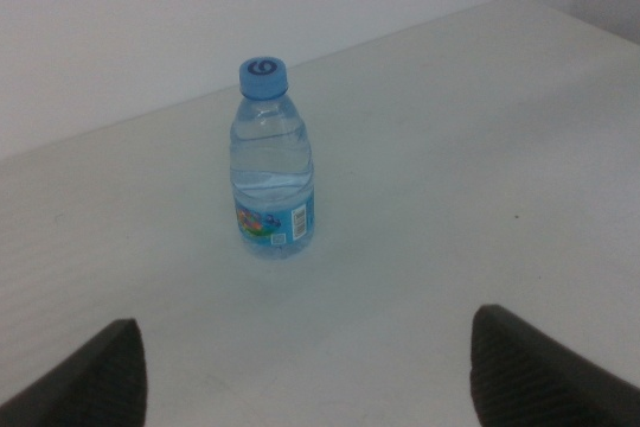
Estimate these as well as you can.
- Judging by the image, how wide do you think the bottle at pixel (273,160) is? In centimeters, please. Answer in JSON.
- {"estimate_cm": 6.1}
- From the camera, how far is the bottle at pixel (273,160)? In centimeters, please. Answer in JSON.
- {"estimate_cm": 38.6}
